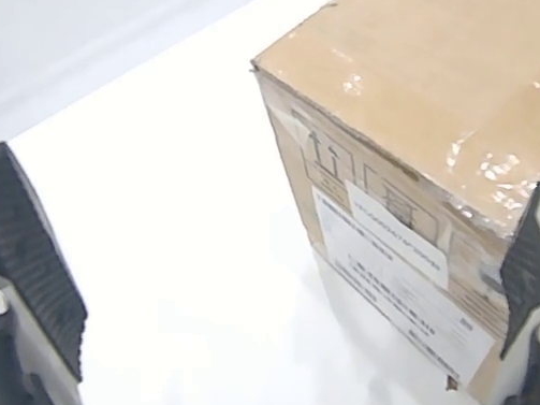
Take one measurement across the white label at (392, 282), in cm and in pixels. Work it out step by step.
True size ≈ 9.9 cm
Endpoints: (316, 210), (478, 364)
Size in pixels = √((478 - 316)² + (364 - 210)²) = 224 px
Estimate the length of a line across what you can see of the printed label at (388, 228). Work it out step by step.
True size ≈ 4.7 cm
Endpoints: (349, 198), (448, 274)
Size in pixels = √((448 - 349)² + (274 - 198)²) = 125 px
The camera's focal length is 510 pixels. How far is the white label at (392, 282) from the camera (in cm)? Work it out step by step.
Depth = focal length · true size / size in pixels = 510 · 9.9 / 224 = 22.5 cm
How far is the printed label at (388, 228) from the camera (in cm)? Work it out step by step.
Depth = focal length · true size / size in pixels = 510 · 4.7 / 125 = 19.2 cm
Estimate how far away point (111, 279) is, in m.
0.35
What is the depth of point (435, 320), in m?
0.23
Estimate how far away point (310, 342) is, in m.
0.30
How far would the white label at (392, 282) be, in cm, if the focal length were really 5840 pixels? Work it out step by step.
Depth = focal length · true size / size in pixels = 5840 · 9.9 / 224 = 258.1 cm
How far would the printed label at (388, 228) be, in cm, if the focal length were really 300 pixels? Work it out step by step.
Depth = focal length · true size / size in pixels = 300 · 4.7 / 125 = 11.3 cm
